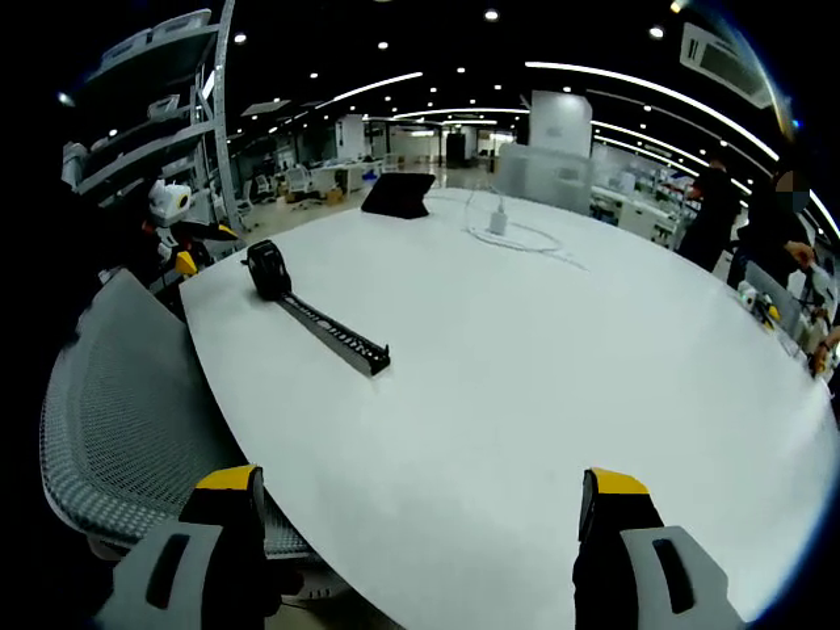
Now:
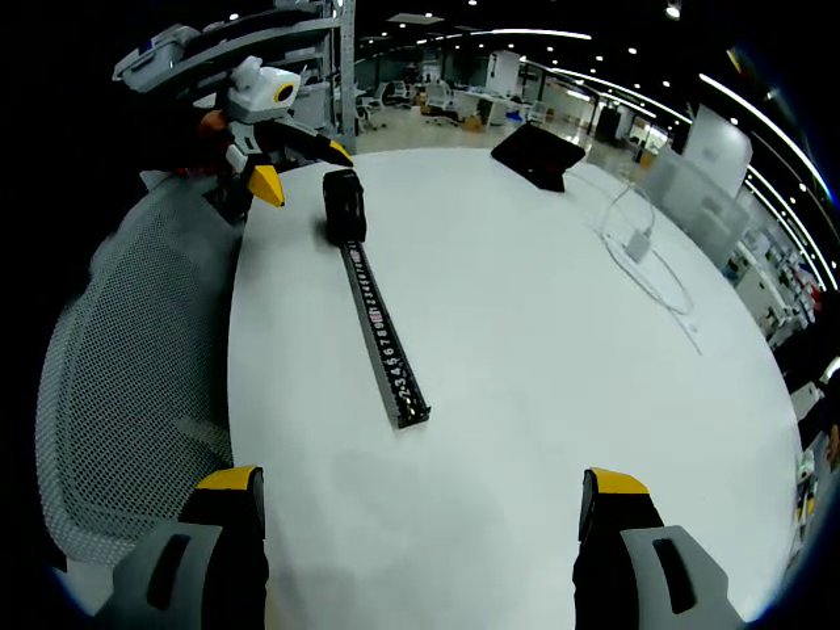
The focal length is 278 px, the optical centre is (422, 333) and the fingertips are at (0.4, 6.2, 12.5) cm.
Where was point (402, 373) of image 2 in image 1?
[358, 343]
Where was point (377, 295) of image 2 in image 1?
[318, 314]
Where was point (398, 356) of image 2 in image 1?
[351, 336]
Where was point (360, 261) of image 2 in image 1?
[295, 302]
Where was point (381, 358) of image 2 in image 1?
[340, 342]
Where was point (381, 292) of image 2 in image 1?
[319, 311]
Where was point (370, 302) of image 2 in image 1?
[315, 319]
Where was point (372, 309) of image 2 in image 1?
[318, 321]
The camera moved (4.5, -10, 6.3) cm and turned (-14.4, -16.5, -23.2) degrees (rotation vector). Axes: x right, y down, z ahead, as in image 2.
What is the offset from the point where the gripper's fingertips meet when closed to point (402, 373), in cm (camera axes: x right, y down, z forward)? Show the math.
Match in image 1: (358, 343)
Lens distortion: small
With the camera's turn undone = (358, 343) rotated by (14.4, 16.5, 23.2) degrees = (452, 264)
Parallax in y = 264 − 373 = -109 px
Pixels from centre = 264 − 333 = -69 px
Depth = (focal length × move down − pixels from centre × move ahead) / parallax = (278 × (-10) − (-69) × 6.3) / (-109) = (-2780 − (-434.7)) / (-109) = -2345.3 / (-109) = 21.5 cm
Right of the camera = (x − centre x) × depth / focal length = (402 − 422) × 21.5 / 278 = -1.5 cm
Down from the camera = (y − centre y) × depth / focal length = (373 − 333) × 21.5 / 278 = 3.1 cm
From the fingertips = (right, down, depth) − fingertips = (-1.5, 3.1, 21.5) − (0.4, 6.2, 12.5) = (-1.9, -3.1, 9.0) cm
Would closing now pinch that exact spot? no
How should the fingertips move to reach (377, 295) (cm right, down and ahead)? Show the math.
Match in image 1: (318, 314)
Lens distortion: small
With the camera's turn undone = (318, 314) rotated by (14.4, 16.5, 23.2) degrees = (427, 221)
Parallax in y = 221 − 295 = -74 px
Pixels from centre = 221 − 333 = -112 px
Depth = (focal length × move down − pixels from centre × move ahead) / parallax = (278 × (-10) − (-112) × 6.3) / (-74) = (-2780 − (-705.6)) / (-74) = -2074.4 / (-74) = 28.0 cm
Right of the camera = (x − centre x) × depth / focal length = (377 − 422) × 28.0 / 278 = -4.5 cm
Down from the camera = (y − centre y) × depth / focal length = (295 − 333) × 28.0 / 278 = -3.8 cm
From the fingertips = (right, down, depth) − fingertips = (-4.5, -3.8, 28.0) − (0.4, 6.2, 12.5) = (-4.9, -10.0, 15.5) cm
Would closing now pinch that exact spot? no
